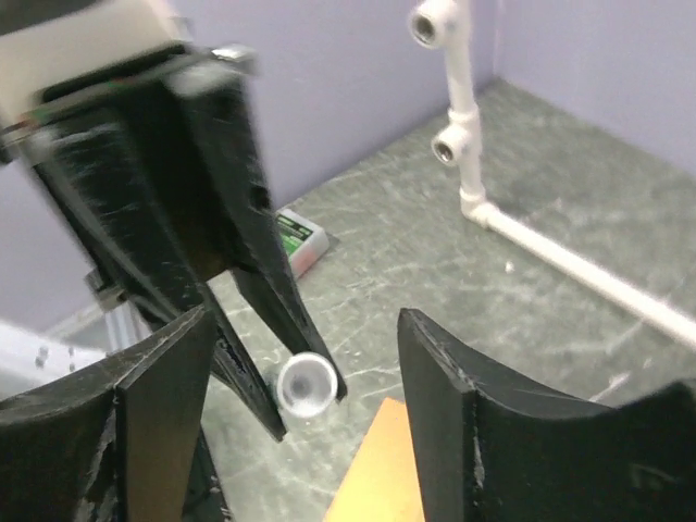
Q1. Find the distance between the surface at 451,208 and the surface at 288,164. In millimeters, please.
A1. 274 millimeters

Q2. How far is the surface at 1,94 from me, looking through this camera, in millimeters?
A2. 125 millimeters

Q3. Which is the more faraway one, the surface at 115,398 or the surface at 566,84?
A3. the surface at 566,84

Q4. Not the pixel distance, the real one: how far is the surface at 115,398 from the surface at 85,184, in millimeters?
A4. 74 millimeters

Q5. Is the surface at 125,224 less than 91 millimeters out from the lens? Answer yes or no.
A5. no

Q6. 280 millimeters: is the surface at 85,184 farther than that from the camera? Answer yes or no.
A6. no

